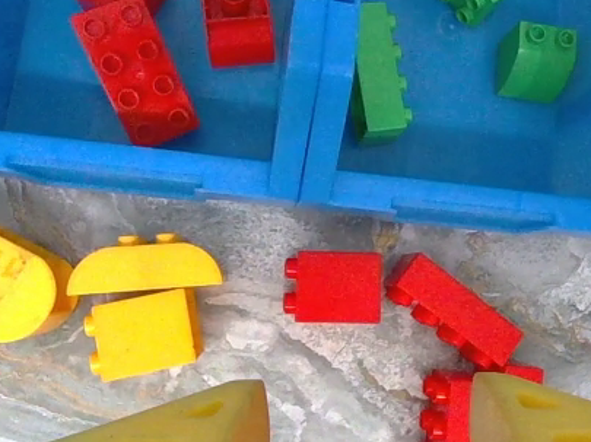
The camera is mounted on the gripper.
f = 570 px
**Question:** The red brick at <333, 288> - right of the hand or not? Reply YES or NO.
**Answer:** NO

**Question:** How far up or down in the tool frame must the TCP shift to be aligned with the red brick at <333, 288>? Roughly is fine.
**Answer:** 8 centimetres down

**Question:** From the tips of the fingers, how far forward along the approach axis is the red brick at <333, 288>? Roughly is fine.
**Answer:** about 14 centimetres

